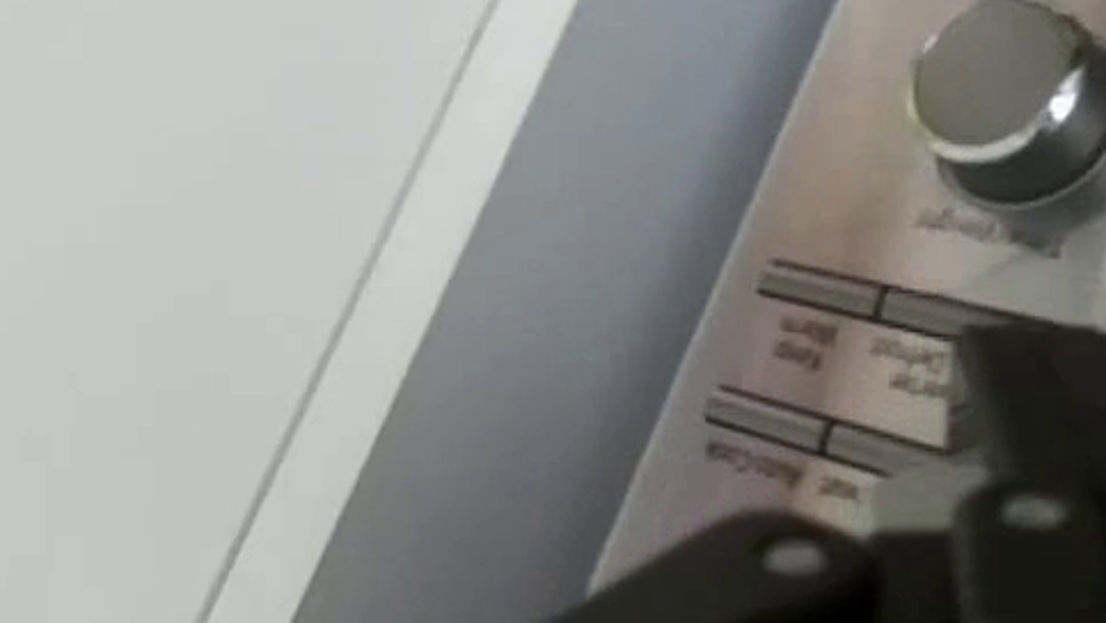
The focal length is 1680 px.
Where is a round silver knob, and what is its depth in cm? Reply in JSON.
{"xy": [1013, 92], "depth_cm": 23.1}
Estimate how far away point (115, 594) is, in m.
0.297
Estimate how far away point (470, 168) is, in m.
0.294
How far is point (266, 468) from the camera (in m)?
0.291
